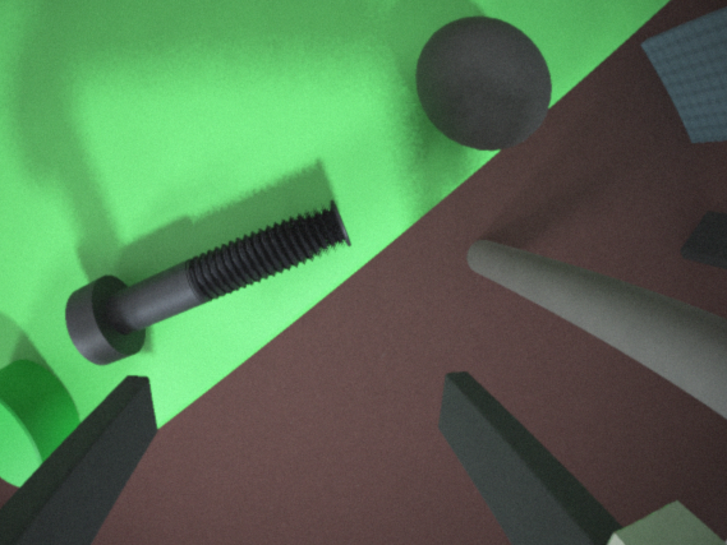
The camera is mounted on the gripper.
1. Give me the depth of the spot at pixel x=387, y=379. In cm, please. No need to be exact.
Maybe 104 cm.
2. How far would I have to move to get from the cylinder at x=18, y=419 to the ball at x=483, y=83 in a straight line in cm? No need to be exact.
They're about 20 cm apart.
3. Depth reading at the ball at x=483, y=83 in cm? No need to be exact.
Estimated at 9 cm.
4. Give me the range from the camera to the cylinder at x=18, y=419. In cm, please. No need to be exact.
Around 10 cm.
